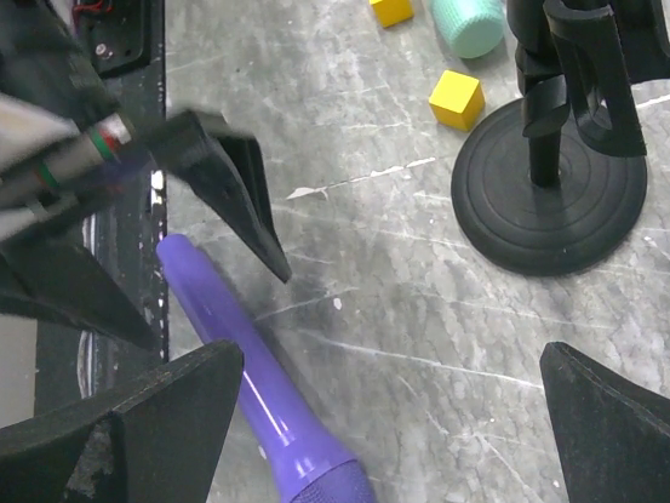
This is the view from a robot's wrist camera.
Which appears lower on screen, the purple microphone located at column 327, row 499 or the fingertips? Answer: the purple microphone located at column 327, row 499
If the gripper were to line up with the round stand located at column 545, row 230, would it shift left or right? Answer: right
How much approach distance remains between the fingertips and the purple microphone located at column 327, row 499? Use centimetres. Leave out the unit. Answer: 1.1
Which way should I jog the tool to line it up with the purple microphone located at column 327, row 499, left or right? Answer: left
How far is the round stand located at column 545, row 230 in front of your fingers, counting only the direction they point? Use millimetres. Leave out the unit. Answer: 140
